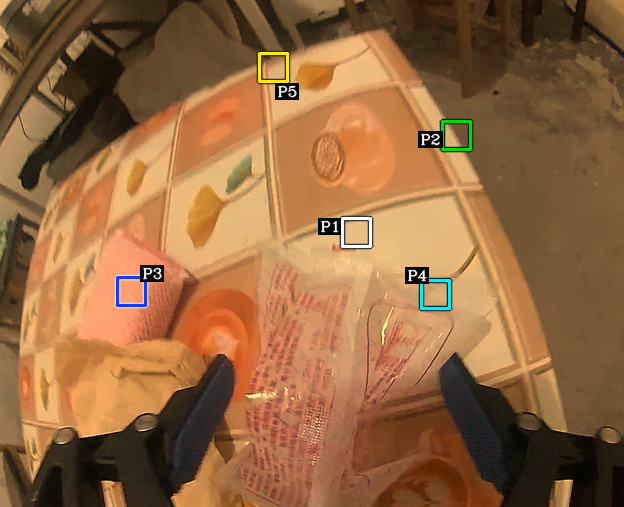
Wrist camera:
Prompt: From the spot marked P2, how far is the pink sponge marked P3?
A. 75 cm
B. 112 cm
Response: A

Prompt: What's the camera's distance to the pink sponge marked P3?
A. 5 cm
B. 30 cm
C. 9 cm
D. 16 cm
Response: D

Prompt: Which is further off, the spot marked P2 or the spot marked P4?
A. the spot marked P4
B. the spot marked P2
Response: B

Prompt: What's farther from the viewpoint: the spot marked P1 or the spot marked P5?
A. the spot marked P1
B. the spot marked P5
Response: B

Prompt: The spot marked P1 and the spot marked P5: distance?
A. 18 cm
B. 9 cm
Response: A

